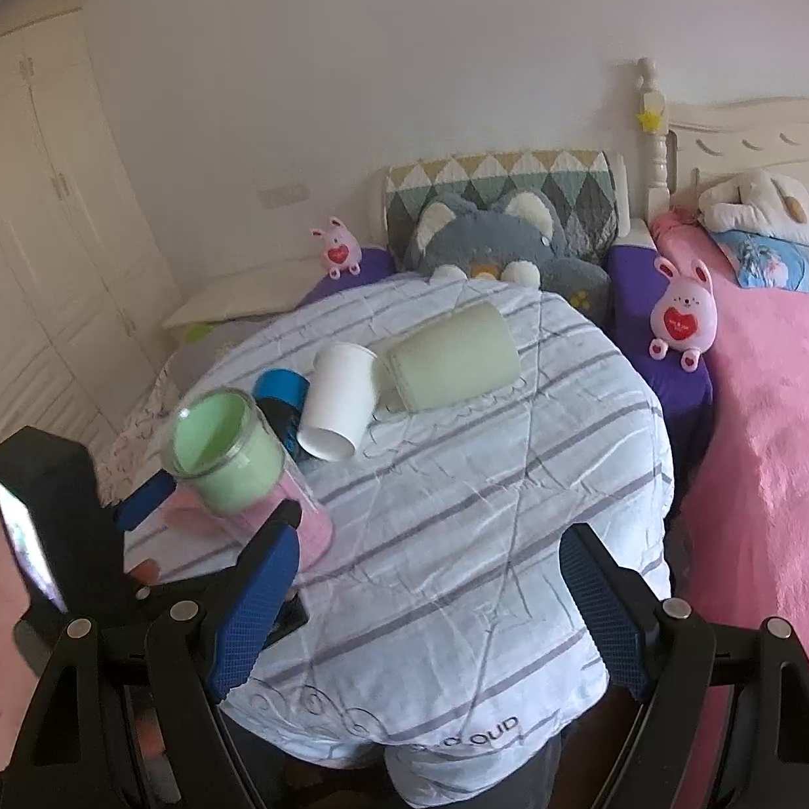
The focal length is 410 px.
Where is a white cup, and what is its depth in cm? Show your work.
Pixel: (345, 383)
Edge pixels: (326, 460), (355, 344)
Size in the image = √((355 − 326)² + (460 − 344)²) = 120 px
True size ≈ 10.6 cm
Depth = focal length × true size / size in the image = 410 × 10.6 / 120 = 36.2 cm
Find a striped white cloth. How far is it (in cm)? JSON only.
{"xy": [443, 646], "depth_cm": 21.6}
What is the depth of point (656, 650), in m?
0.064
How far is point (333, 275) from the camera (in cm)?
102.3
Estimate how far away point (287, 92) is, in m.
1.010
